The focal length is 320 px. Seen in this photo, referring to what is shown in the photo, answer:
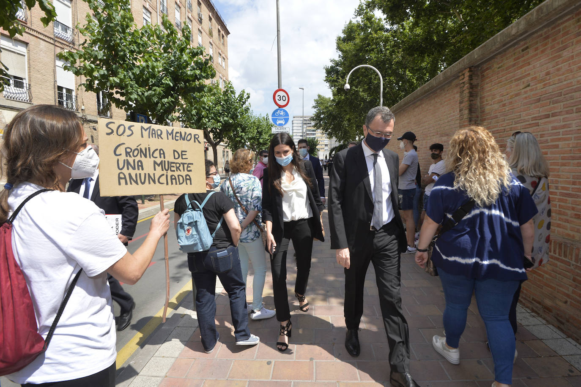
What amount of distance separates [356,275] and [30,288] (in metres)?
2.32

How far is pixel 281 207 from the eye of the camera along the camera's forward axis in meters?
3.10

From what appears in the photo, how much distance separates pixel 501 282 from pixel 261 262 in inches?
87.9

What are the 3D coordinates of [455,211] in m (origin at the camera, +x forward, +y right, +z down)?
(2.30, 1.20, 0.13)

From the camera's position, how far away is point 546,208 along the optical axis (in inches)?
107

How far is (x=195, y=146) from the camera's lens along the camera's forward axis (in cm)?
266

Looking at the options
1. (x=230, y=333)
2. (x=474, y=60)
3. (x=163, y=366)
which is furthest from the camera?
(x=474, y=60)

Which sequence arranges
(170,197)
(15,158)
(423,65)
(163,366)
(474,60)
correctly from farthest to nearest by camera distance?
(423,65)
(170,197)
(474,60)
(163,366)
(15,158)

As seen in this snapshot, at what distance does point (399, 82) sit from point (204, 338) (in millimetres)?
21744

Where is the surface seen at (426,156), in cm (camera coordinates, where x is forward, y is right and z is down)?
(855, 365, -98)

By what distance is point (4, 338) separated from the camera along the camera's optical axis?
1118 mm

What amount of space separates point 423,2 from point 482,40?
234 cm

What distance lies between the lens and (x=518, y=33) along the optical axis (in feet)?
13.6

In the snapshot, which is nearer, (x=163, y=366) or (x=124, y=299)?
(x=163, y=366)

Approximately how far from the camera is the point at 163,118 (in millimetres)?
11820

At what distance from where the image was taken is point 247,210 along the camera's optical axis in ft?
11.3

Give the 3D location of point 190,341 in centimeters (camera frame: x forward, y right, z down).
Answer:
(322, -101, 150)

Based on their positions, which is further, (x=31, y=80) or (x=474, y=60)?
(x=31, y=80)

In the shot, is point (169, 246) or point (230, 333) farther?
point (169, 246)

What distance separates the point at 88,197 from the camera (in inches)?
122

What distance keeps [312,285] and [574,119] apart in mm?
3604

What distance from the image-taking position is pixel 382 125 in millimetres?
2654

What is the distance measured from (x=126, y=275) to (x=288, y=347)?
2100 millimetres
